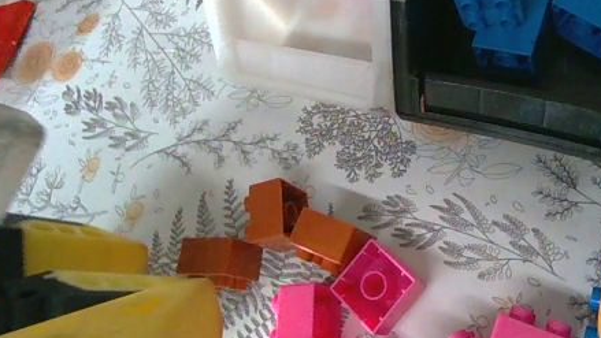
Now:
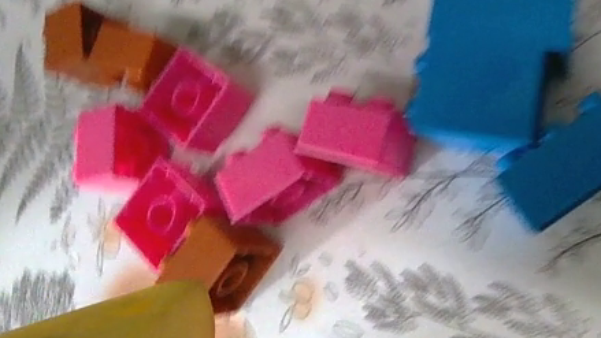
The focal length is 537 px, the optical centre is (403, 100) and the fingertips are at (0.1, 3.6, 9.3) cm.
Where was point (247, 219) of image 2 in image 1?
out of view
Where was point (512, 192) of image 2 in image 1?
out of view
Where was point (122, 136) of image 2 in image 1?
[318, 312]
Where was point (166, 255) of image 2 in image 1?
out of view
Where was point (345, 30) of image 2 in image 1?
[510, 235]
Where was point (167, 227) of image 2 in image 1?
out of view
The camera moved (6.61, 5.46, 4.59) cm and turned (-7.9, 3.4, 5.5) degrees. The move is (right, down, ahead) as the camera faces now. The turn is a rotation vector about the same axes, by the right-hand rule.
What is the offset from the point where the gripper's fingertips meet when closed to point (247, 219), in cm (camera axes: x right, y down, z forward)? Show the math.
Same point in image 1: out of view, so can't triangulate
Estimated depth ≈ 19.1 cm
Right of the camera = (x - centre x) * depth / focal length = (247 - 403) * 19.1 / 537 = -5.5 cm
Down from the camera = (y - centre y) * depth / focal length = (219 - 100) * 19.1 / 537 = 4.2 cm
From the fingertips = (right, down, depth) - fingertips = (-5.5, 4.2, 19.1) - (0.1, 3.6, 9.3) = (-5.6, 0.6, 9.8) cm
Between the fingers? no
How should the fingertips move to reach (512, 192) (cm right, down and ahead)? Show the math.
Same point in image 1: out of view, so can't triangulate
Estimated depth ≈ 16.0 cm
Right of the camera = (x - centre x) * depth / focal length = (512 - 403) * 16.0 / 537 = 3.2 cm
Down from the camera = (y - centre y) * depth / focal length = (192 - 100) * 16.0 / 537 = 2.7 cm
From the fingertips = (right, down, depth) - fingertips = (3.2, 2.7, 16.0) - (0.1, 3.6, 9.3) = (3.1, -0.9, 6.7) cm
Between the fingers? no
